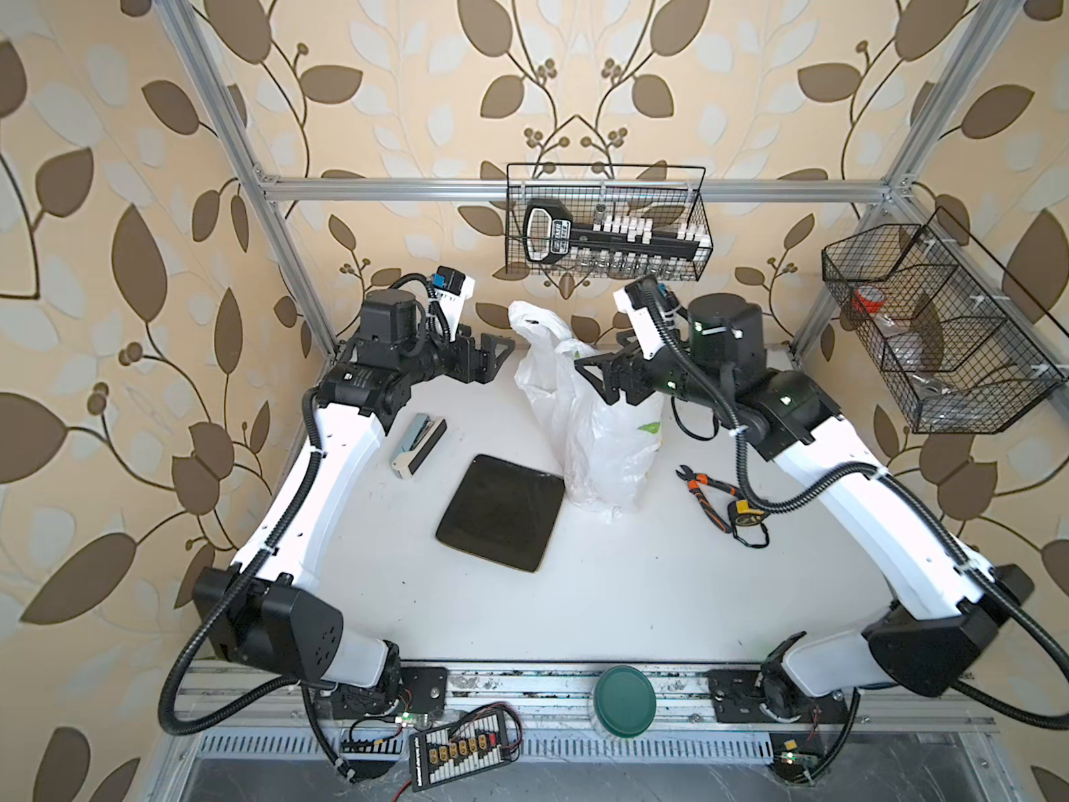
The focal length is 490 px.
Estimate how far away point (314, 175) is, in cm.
94.2
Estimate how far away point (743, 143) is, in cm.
88.4
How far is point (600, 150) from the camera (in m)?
0.897
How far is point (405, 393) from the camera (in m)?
0.567
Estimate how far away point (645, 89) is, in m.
0.819
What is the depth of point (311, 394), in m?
0.526
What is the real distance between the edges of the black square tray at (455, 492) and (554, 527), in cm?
20.6
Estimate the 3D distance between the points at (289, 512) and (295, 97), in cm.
75.5
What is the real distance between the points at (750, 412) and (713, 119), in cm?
63.3
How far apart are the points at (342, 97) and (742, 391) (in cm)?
81.7
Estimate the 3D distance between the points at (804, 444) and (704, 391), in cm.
10.1
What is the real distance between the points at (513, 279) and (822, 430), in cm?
79.4
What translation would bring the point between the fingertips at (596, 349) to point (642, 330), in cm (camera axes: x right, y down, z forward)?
4.8, -1.8, -6.5
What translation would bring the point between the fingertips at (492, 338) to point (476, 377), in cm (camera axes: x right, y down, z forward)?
-1.6, 6.2, -6.9
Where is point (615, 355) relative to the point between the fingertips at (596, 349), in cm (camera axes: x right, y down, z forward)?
0.9, 1.6, -9.9
